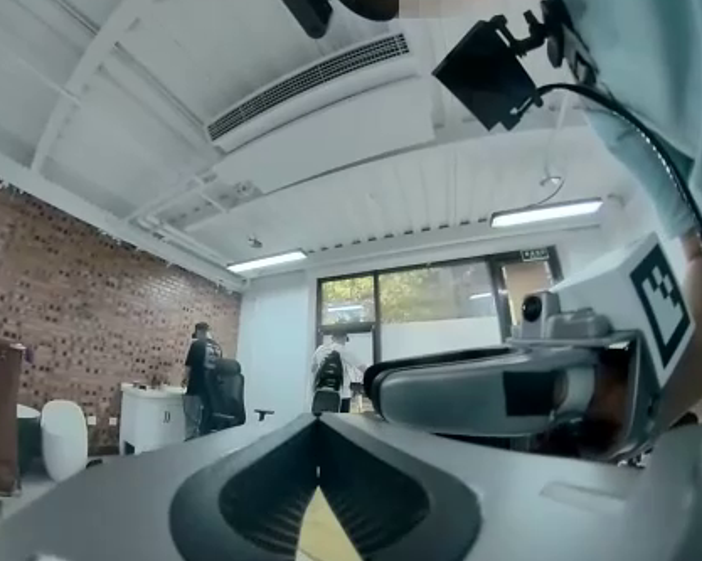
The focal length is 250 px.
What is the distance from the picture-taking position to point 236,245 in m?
3.62

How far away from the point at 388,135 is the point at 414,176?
3.033 ft

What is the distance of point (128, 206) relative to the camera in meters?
2.47

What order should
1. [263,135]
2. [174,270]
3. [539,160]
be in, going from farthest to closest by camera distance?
1. [174,270]
2. [539,160]
3. [263,135]

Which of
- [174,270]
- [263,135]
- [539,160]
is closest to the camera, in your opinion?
[263,135]

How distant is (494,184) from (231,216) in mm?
3043

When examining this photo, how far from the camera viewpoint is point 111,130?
151.8 centimetres

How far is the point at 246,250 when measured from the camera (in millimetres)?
3783

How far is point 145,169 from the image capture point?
79.58 inches

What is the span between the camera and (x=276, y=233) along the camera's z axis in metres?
3.38

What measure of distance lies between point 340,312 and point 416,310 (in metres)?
1.14

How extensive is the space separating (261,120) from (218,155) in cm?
83.3

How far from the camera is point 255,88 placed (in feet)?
4.94

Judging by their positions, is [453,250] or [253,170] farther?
[453,250]

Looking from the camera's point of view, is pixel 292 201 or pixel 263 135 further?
pixel 292 201

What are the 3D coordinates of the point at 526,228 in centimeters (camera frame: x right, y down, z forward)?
(227.8, -69.1, 300.9)

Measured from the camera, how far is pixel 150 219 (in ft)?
7.78

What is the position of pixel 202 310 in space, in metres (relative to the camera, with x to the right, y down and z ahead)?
(-2.215, 0.443, 3.441)

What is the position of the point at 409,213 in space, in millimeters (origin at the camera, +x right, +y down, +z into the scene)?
(717, -816, 3045)

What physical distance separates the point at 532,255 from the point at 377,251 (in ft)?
7.09

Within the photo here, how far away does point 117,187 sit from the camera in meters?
2.14

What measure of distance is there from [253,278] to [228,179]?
2.74 m

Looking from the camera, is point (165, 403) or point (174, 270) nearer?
point (165, 403)
